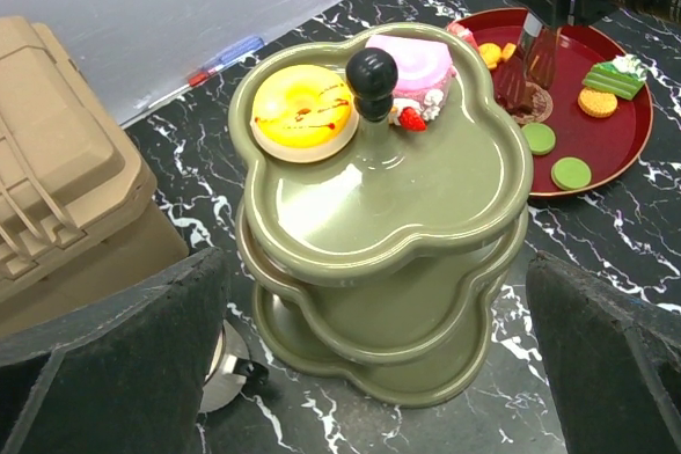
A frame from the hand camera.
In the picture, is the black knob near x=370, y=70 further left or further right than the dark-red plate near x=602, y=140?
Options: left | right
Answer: left
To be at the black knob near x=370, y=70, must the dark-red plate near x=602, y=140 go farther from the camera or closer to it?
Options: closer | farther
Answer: closer
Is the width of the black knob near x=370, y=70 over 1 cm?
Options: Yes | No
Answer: Yes
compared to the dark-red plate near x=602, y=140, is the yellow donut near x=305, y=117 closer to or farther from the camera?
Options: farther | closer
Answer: closer
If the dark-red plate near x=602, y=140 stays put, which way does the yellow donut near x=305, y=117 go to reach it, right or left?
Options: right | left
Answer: right
